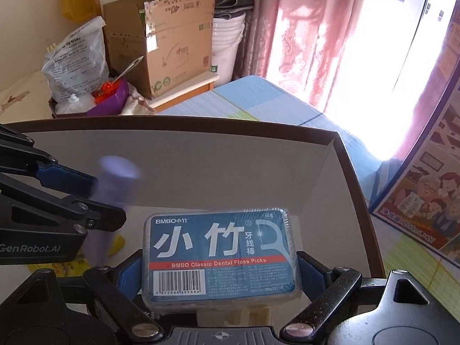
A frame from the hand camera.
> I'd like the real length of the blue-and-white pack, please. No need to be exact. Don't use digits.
six centimetres
